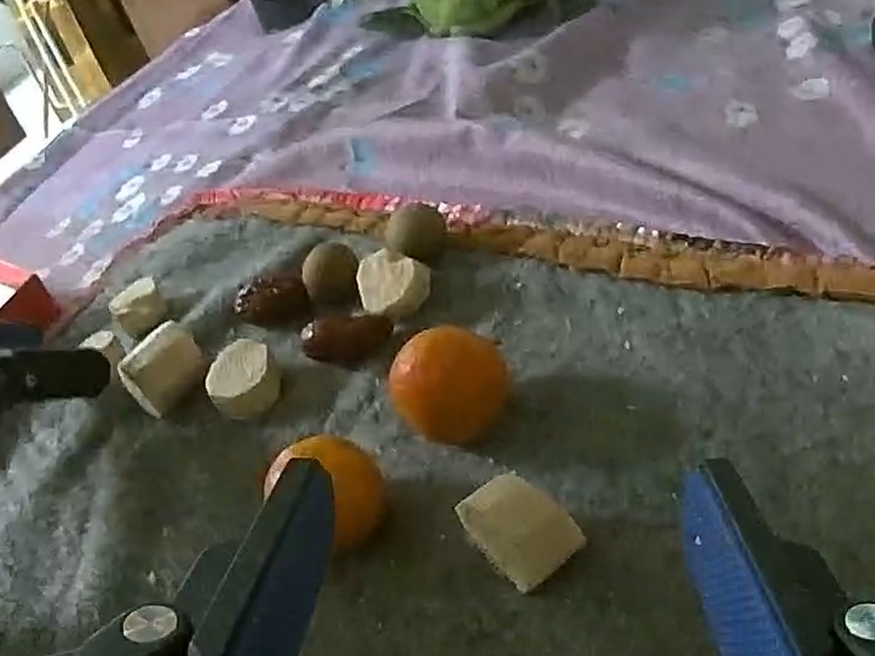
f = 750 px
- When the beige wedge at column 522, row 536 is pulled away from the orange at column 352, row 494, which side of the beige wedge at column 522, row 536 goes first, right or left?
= right
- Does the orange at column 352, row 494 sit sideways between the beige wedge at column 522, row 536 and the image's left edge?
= yes
